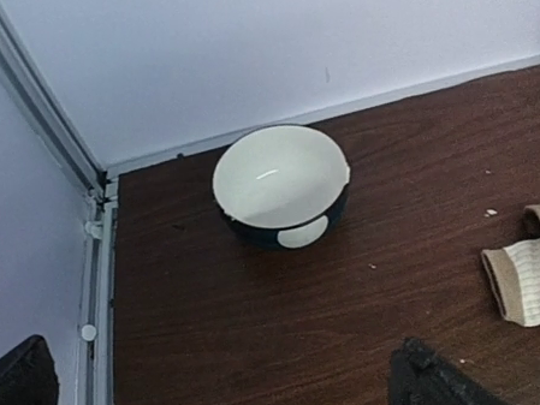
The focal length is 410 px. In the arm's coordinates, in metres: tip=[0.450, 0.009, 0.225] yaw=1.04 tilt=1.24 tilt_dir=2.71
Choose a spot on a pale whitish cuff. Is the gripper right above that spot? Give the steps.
Pale whitish cuff: at (524, 275)
Going straight down, the gripper lands: below the image
Offset right in the image ≈ 0.200 m
Offset up in the image ≈ 0.088 m
Image right, in the arm's axes = (cos(yaw), sin(yaw)) = (cos(1.04), sin(1.04)) = (0.506, 0.862)
Image up, in the arm's axes = (-sin(yaw), cos(yaw)) = (-0.862, 0.506)
Move = offset right × image right + offset up × image up = 0.200 × (0.506, 0.862) + 0.088 × (-0.862, 0.506) = (0.025, 0.217) m
Target = tip + move = (0.450, 0.009) + (0.025, 0.217) = (0.475, 0.226) m
Length of the move = √(0.025² + 0.217²) = 0.218 m
Lined up (within 0.02 m)? 0.218 ≥ 0.02, so no
